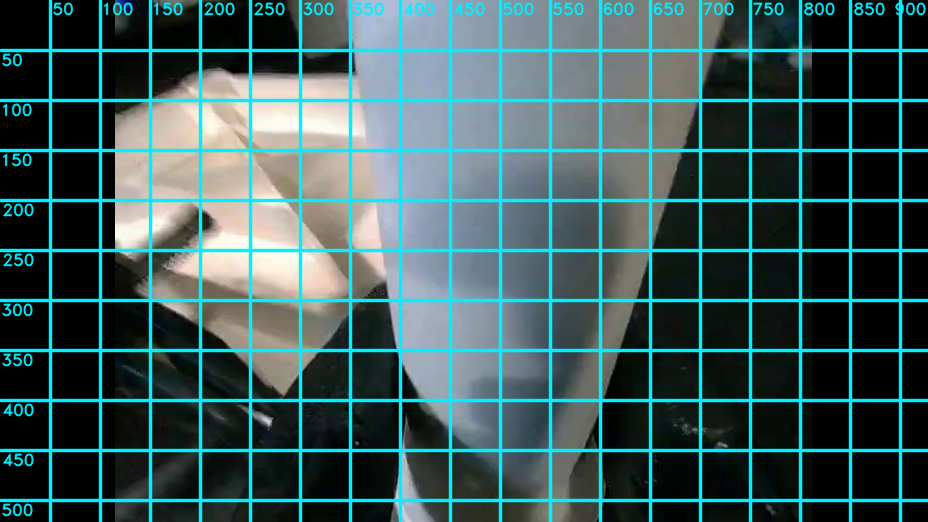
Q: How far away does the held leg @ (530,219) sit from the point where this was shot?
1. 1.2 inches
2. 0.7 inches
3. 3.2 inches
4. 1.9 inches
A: 4. 1.9 inches
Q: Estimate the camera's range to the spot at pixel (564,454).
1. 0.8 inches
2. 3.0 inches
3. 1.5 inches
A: 2. 3.0 inches
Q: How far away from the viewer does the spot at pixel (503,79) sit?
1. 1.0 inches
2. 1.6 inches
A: 2. 1.6 inches
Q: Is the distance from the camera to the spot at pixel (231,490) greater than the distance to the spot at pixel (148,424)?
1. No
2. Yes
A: 1. No
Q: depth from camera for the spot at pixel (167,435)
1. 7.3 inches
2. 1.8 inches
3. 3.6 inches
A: 1. 7.3 inches
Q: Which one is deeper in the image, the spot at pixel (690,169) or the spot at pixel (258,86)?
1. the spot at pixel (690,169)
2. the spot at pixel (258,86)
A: 2. the spot at pixel (258,86)
